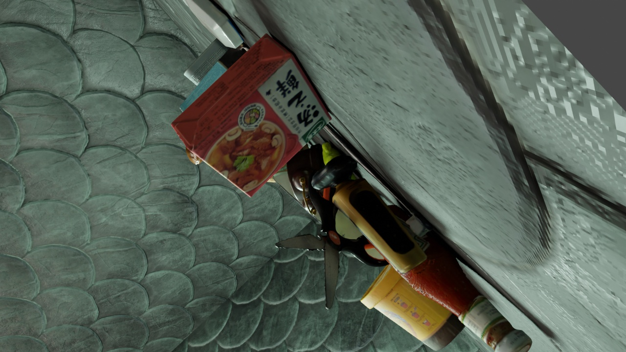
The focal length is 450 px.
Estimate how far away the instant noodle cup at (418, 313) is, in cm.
60.0
